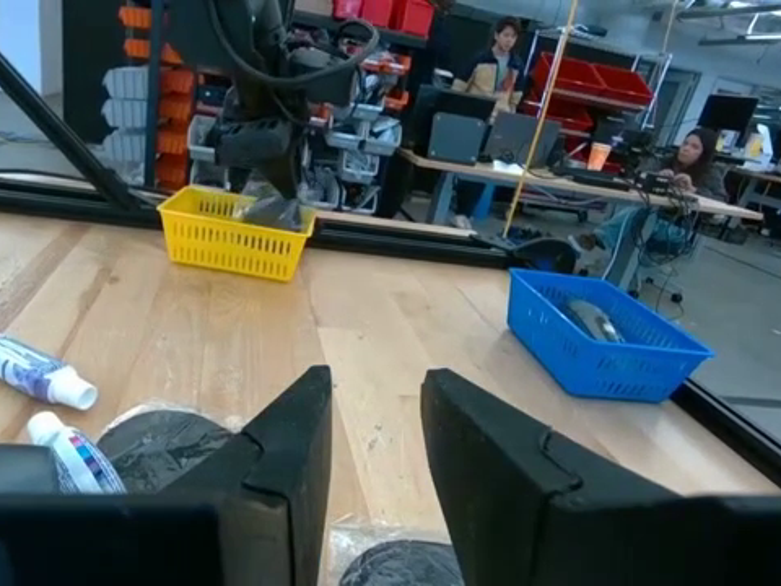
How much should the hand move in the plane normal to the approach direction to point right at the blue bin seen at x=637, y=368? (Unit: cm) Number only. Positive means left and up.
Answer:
(-22.9, -13.8)
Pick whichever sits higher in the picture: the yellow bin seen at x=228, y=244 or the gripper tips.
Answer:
the yellow bin seen at x=228, y=244
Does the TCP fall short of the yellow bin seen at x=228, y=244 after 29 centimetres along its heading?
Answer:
yep
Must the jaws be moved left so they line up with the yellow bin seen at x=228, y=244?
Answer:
yep
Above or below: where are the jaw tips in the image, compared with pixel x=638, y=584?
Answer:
above
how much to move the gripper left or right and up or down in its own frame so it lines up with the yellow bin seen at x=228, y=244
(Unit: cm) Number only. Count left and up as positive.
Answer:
(10.5, -7.8)
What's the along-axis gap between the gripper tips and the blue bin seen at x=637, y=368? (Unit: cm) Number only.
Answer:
26.8
